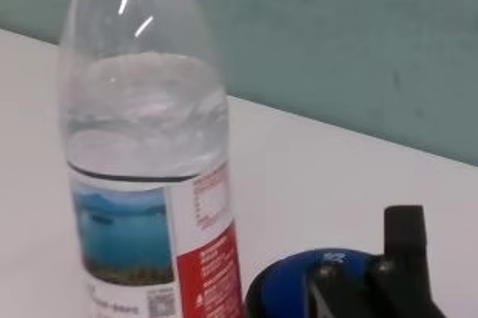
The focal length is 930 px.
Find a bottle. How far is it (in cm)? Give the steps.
Position in the image: (142, 99)
Endpoints: (70, 169), (225, 156)
Size in the image = √((225 - 70)² + (169 - 156)²) = 156 px
Actual size ≈ 5.8 cm
Depth = focal length · actual size / size in the image = 930 · 5.8 / 156 = 34.6 cm
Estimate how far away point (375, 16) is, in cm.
65.1
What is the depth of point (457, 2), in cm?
60.8
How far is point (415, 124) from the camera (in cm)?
66.0
